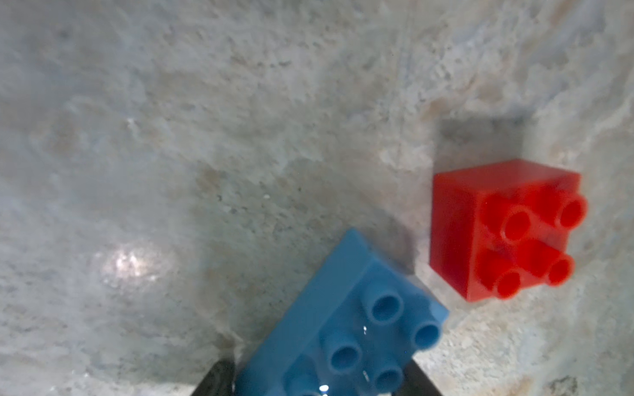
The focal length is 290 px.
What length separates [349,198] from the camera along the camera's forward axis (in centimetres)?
8.6

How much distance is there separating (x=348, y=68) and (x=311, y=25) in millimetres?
13

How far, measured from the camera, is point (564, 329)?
0.12 meters

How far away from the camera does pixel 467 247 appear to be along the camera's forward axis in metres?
0.08

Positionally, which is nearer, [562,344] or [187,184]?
[187,184]

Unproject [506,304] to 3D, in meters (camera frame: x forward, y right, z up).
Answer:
(0.113, 0.075, -0.039)

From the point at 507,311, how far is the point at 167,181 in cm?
13.0

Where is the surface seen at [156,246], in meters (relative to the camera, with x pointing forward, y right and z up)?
(0.078, -0.044, -0.012)

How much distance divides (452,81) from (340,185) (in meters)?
0.04

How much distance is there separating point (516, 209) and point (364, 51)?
0.173 feet

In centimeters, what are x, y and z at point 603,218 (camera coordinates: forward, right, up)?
(11.1, 10.9, -0.7)

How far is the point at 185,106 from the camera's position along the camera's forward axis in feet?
0.23

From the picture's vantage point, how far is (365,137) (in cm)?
8.2

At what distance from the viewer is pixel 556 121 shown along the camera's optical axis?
0.09 metres

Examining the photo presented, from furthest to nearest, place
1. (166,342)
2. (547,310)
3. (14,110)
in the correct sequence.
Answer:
(547,310)
(166,342)
(14,110)

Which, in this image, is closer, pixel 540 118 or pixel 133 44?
pixel 133 44

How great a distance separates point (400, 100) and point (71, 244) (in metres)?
0.09

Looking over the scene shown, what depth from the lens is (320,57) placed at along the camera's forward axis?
0.239 feet

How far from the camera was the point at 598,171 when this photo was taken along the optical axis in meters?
0.10

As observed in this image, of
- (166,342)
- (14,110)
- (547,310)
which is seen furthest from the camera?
(547,310)

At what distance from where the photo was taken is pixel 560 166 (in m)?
0.10

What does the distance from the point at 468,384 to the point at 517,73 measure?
11.6 cm

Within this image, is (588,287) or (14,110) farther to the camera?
(588,287)
